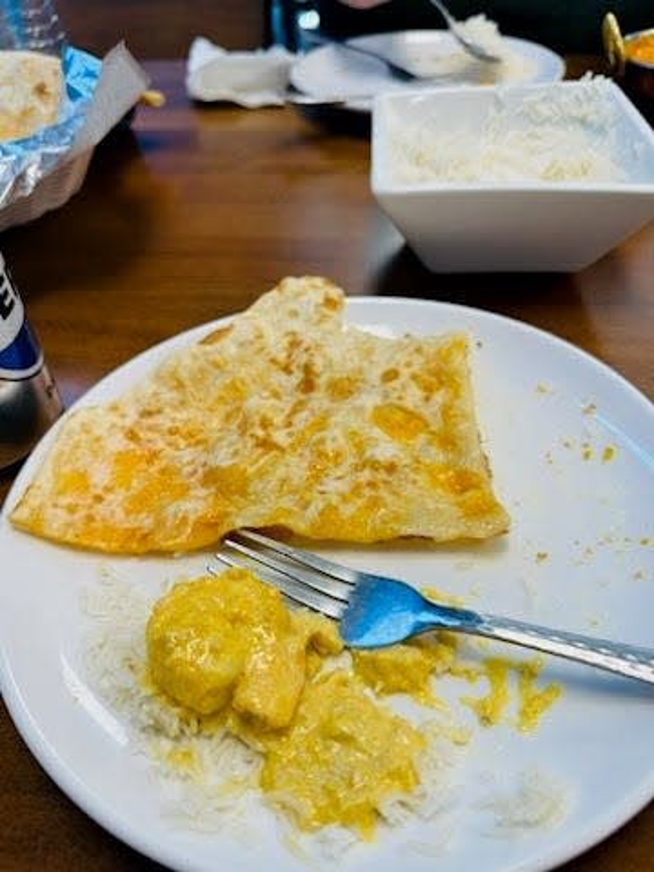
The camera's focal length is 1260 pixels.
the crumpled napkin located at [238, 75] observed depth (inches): 42.2
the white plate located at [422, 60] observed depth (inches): 42.7
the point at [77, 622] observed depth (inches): 22.5
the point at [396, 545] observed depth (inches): 23.8
